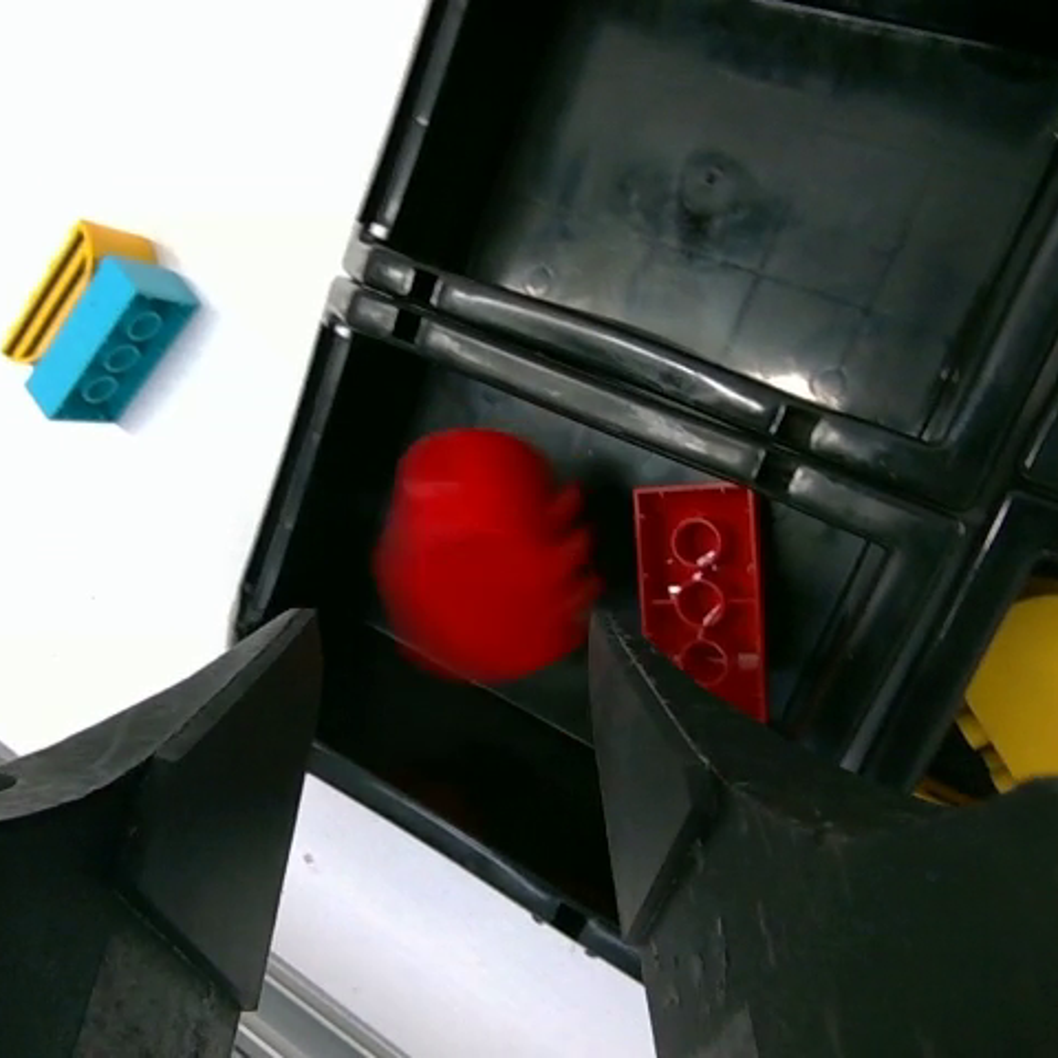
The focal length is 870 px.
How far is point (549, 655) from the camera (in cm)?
23.5
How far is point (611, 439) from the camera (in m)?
0.260
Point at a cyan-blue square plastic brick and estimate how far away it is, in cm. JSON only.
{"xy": [135, 307], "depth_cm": 30.5}
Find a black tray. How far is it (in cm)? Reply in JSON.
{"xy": [814, 221], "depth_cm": 23.4}
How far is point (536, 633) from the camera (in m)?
0.230
